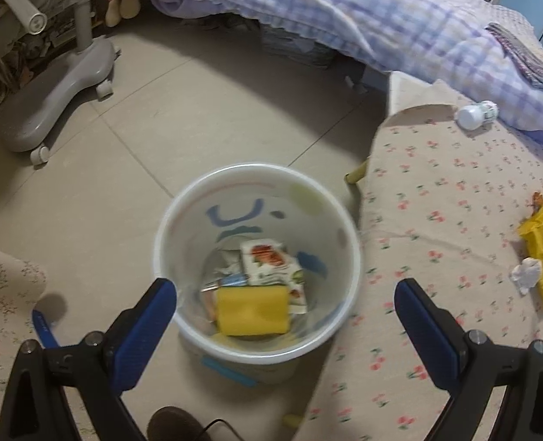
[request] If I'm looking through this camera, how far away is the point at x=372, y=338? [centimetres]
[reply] 19.4 centimetres
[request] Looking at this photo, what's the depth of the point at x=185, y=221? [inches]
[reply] 10.3 inches
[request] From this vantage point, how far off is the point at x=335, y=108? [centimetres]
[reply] 74.9 centimetres
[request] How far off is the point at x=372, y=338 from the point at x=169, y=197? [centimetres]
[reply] 52.6 centimetres
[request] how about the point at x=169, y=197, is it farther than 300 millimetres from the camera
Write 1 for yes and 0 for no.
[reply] 1
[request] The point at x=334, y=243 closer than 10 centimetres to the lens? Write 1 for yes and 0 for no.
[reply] 0
